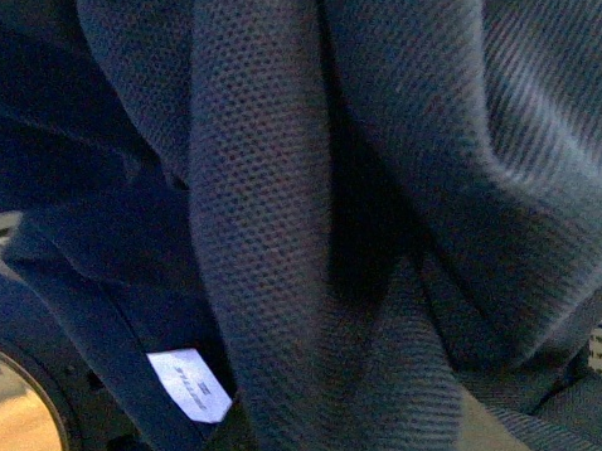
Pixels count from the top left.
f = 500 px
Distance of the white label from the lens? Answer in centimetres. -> 20.0 centimetres
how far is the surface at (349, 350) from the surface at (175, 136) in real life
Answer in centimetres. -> 3.7 centimetres
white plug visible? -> No
